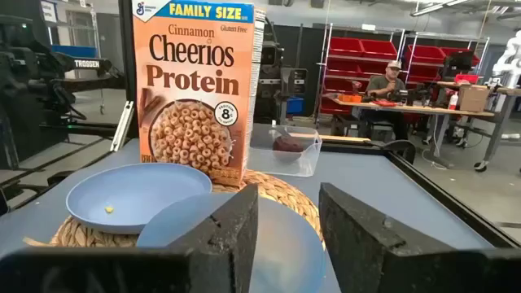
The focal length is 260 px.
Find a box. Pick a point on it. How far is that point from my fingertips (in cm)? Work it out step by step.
Where the fingertips would meet: pixel (286, 193), depth ≈ 10.9 cm
Box: pixel (473, 94), depth ≈ 283.7 cm
Forward = object depth - fingertip depth = 283.7 - 10.9 = 272.8 cm
Right of the fingertips ≈ 230.3 cm
Down from the fingertips ≈ -61.4 cm
Distance = √(forward² + right² + down²) = √(272.8² + 230.3² + (-61.4)²) = 362.3 cm
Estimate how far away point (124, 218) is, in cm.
35.5
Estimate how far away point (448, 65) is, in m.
3.699
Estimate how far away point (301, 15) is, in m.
4.340
